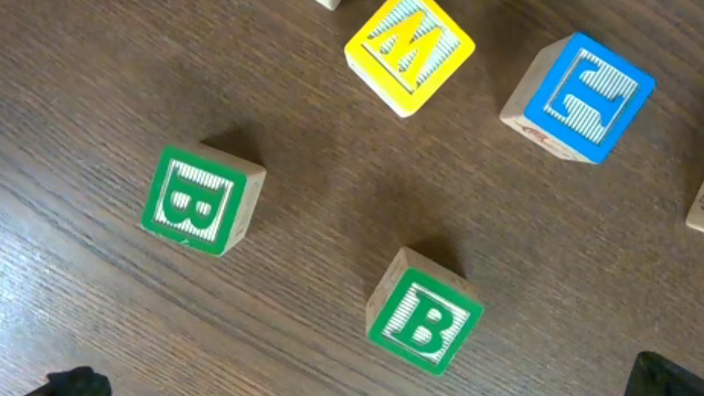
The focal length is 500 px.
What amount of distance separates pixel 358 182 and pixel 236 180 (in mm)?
49

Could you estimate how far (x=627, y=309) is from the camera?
0.635ft

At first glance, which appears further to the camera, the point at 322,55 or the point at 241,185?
the point at 322,55

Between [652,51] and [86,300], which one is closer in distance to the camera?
[652,51]

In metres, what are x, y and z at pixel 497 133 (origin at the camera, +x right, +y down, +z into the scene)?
(0.055, -0.024, 0.187)

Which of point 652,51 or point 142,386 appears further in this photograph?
point 142,386

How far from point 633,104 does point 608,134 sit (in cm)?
1.1

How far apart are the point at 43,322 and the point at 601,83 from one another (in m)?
0.230

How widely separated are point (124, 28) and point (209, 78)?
37 millimetres

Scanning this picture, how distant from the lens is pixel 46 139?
195mm

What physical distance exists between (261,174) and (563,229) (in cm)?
11.7

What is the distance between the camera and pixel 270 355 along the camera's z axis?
202mm

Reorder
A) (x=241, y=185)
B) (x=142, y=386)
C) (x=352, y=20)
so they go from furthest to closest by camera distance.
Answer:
(x=142, y=386) → (x=352, y=20) → (x=241, y=185)

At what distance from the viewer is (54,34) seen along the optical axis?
0.625 ft

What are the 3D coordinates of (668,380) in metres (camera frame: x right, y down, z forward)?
(0.051, 0.029, 0.077)

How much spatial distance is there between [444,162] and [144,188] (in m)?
0.118

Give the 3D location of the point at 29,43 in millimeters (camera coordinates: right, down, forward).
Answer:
(-124, -59, 191)

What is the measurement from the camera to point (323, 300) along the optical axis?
199mm

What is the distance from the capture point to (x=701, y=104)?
0.183m

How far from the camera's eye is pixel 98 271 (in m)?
0.201

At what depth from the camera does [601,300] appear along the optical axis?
19.4 cm

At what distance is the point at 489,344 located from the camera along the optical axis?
198 millimetres

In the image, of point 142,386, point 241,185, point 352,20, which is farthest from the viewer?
point 142,386
